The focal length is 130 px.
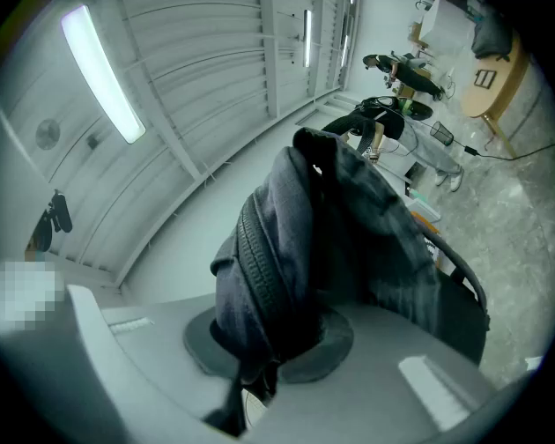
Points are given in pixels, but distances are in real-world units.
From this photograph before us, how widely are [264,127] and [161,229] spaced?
2525mm

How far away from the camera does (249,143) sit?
229.8cm

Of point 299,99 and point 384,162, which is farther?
point 299,99

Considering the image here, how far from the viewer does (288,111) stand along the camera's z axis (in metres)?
2.466

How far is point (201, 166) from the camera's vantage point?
1741 mm

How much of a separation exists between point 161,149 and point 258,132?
1.653m

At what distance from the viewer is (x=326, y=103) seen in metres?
3.200

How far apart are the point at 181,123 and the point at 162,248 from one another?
1694 mm

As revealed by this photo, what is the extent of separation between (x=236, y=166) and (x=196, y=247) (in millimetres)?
1392

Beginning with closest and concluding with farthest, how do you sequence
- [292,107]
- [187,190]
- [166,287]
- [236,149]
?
[166,287]
[187,190]
[236,149]
[292,107]

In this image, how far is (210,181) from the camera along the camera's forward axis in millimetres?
1943

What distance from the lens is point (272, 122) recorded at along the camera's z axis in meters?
2.300

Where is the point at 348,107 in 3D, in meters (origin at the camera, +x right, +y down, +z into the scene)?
(2.195, -3.486, 3.032)

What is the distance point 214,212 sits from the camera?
1.700 metres

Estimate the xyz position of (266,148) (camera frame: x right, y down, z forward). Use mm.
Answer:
(-194, -1319, 2190)

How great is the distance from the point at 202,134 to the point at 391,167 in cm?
298.3

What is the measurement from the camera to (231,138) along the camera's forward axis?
1.973 m

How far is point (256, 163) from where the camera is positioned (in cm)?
203.5

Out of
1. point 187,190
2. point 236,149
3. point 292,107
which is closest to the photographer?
point 187,190

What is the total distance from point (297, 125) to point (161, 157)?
8.596ft

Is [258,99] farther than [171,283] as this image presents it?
Yes

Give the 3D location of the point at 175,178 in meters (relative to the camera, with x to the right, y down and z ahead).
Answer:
(-1.408, -0.601, 1.518)

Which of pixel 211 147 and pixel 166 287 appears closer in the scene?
pixel 166 287
